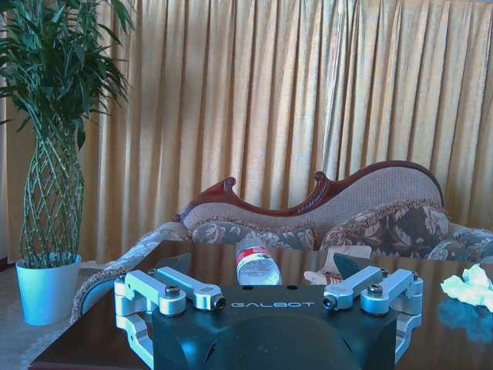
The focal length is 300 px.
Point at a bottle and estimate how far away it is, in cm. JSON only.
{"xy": [257, 269], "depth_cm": 48.5}
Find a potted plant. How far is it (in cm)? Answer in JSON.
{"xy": [58, 73], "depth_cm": 159.9}
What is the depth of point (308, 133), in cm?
237.1
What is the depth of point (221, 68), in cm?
235.2
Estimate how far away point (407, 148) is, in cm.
245.1
